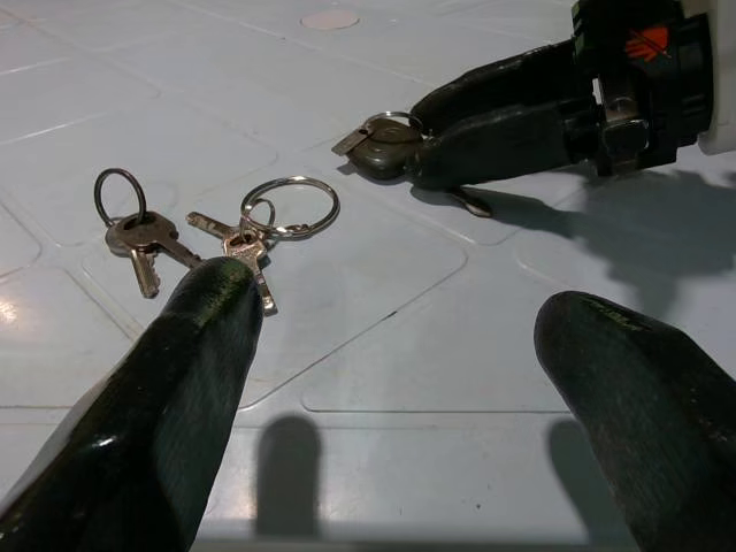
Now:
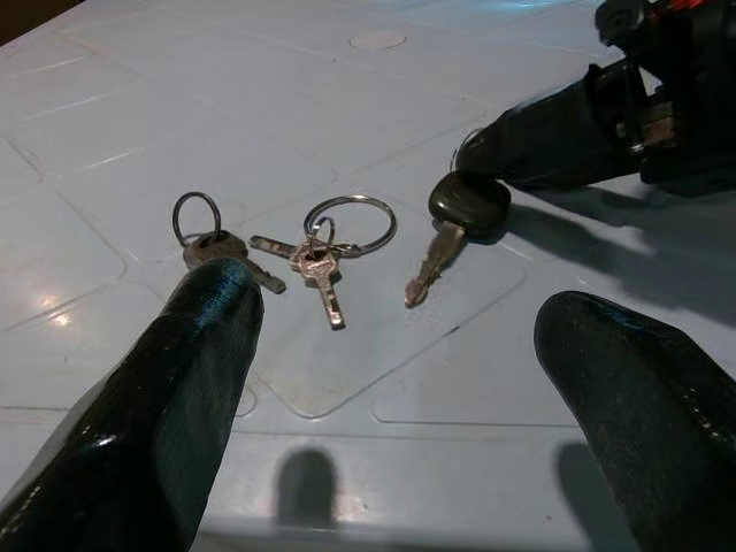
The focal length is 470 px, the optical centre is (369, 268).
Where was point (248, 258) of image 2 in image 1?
[178, 241]
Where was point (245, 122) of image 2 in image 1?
[185, 100]
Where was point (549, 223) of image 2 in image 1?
[493, 207]
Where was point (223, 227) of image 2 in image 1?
[150, 208]
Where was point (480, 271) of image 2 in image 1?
[420, 255]
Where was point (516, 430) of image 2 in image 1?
[450, 417]
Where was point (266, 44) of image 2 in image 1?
[213, 21]
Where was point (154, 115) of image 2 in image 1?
[86, 90]
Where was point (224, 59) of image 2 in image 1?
[167, 34]
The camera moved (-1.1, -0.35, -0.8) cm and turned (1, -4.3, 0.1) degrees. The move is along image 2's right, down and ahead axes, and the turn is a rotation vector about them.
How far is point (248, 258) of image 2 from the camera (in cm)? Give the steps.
Match in image 1: (178, 241)
Lens distortion: small
Without the rotation = (178, 241) rotated by (-1, 4.3, -0.1) degrees = (218, 250)
Shift in x = 218 − 248 = -30 px
Pixels from centre = 218 − 369 = -151 px
Depth = (focal length × move right − pixels from centre × move ahead) ÷ shift = (470 × (-1.1) − (-151) × (-0.8)) ÷ (-30) = (-517 − 120.8) ÷ (-30) = -637.8 ÷ (-30) = 21.3 cm
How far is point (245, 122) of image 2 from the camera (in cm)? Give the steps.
Match in image 1: (185, 100)
Lens distortion: small
Without the rotation = (185, 100) rotated by (-1, 4.3, -0.1) degrees = (225, 114)
Shift in x = 225 − 245 = -20 px
Pixels from centre = 225 − 369 = -144 px
Depth = (focal length × move right − pixels from centre × move ahead) ÷ shift = (470 × (-1.1) − (-144) × (-0.8)) ÷ (-20) = (-517 − 115.2) ÷ (-20) = -632.2 ÷ (-20) = 31.6 cm
